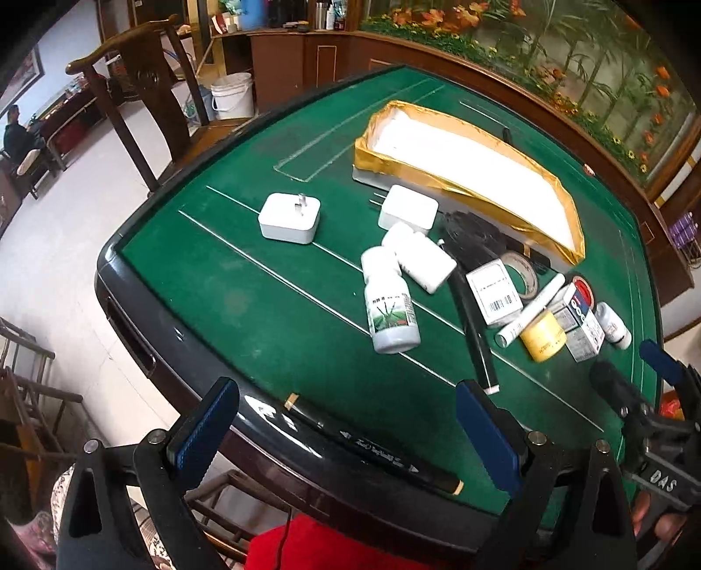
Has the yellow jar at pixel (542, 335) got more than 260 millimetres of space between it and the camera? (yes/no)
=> no
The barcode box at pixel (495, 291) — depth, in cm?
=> It's roughly 20.0 centimetres from the lens.
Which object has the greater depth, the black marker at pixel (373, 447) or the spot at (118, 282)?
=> The spot at (118, 282) lies farther out.
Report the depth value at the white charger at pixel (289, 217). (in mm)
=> 225 millimetres, roughly.
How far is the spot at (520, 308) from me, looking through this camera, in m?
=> Somewhere near 0.195 metres.
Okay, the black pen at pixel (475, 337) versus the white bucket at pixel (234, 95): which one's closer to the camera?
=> The black pen, it seems.
